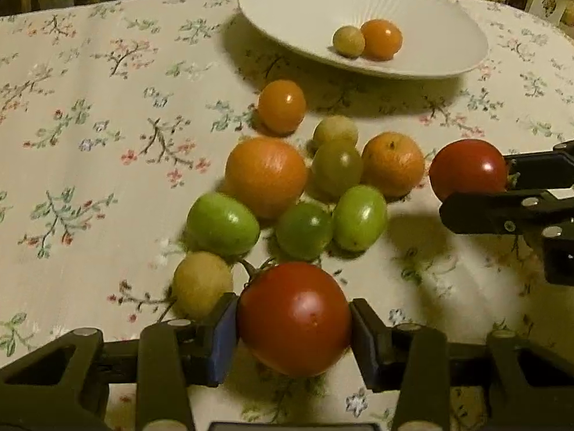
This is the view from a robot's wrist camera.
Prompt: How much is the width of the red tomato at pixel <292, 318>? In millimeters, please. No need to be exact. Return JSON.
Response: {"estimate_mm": 35}

